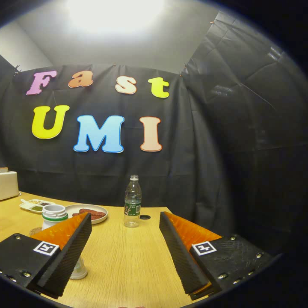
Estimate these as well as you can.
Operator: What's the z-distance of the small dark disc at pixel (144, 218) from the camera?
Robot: Estimated at 21.8 inches.
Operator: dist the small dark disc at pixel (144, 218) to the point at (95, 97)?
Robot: The distance is about 40.4 inches.
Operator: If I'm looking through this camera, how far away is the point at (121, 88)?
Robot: The depth is 40.8 inches.
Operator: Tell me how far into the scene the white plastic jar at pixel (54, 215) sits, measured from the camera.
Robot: 4.9 inches.
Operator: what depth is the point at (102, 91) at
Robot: The depth is 38.8 inches.
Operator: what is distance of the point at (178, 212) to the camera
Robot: That's 35.8 inches.
